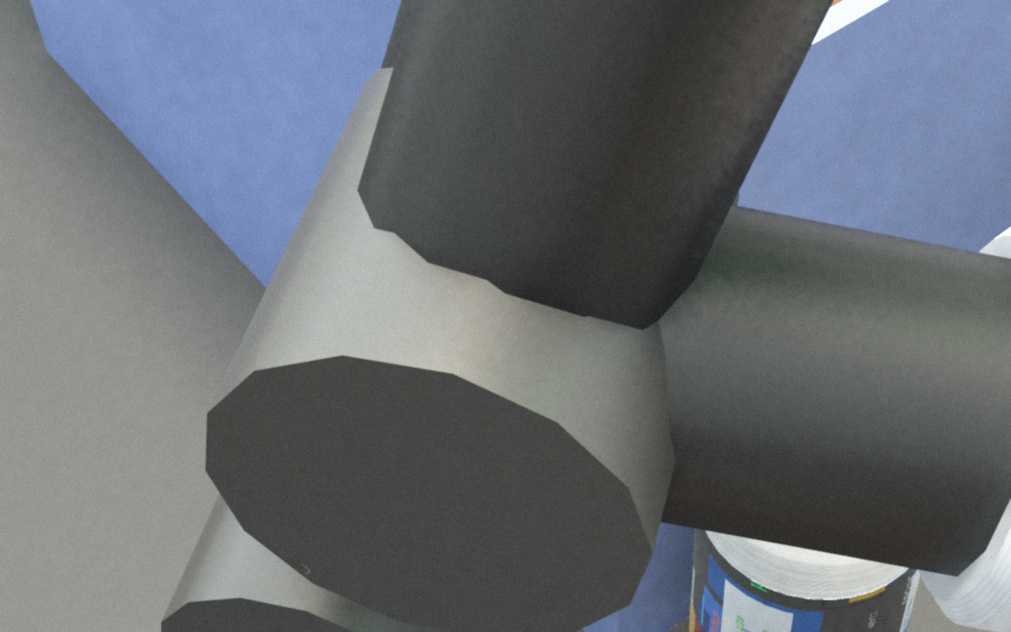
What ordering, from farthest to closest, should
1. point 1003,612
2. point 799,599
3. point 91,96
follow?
point 91,96 → point 799,599 → point 1003,612

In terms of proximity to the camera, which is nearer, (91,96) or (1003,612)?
(1003,612)

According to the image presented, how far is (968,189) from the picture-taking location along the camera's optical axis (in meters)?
0.48

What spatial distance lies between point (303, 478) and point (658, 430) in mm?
46

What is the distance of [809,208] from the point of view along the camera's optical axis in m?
0.43

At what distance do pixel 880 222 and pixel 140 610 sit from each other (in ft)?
0.89

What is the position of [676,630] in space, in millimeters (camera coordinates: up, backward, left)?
(-101, -533, -55)

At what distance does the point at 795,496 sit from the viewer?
21.8 cm

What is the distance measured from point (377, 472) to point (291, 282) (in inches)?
1.03

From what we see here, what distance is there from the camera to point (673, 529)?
491 mm

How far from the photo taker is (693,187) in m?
0.19

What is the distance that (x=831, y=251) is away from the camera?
22.1cm

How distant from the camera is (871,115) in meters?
0.42

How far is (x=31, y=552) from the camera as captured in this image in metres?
0.57

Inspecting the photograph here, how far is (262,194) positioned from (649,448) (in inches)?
15.74

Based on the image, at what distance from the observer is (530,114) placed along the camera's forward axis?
0.602 ft

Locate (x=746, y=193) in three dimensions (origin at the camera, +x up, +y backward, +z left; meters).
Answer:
(0.030, -0.404, -0.059)

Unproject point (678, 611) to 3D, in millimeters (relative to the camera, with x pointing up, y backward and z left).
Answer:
(-94, -529, -55)

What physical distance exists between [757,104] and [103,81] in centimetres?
54.4

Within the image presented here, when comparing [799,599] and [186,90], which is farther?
[186,90]

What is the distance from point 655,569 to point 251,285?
0.22 metres

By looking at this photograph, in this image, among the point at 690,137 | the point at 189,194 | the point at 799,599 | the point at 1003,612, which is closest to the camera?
the point at 690,137

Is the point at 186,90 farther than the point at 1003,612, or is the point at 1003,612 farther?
the point at 186,90
